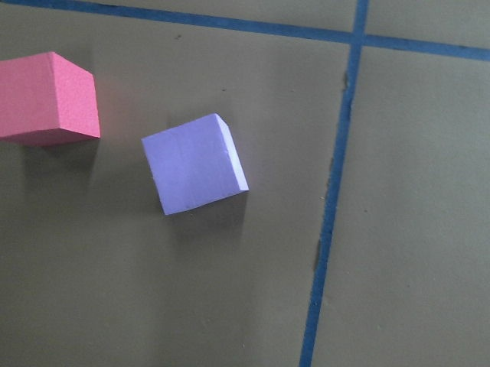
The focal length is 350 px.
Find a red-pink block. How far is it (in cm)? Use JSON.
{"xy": [46, 98], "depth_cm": 27.1}
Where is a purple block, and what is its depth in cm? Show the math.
Location: (196, 163)
Edges: (181, 125), (207, 203)
Size in pixels = sqrt((207 - 181)**2 + (203 - 125)**2) = 82 px
Actual size ~ 6.1 cm
Distance = focal length * actual size / size in pixels = 350 * 6.1 / 82 = 26.0 cm
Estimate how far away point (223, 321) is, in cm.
31.8
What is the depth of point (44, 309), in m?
0.33
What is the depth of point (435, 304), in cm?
30.1
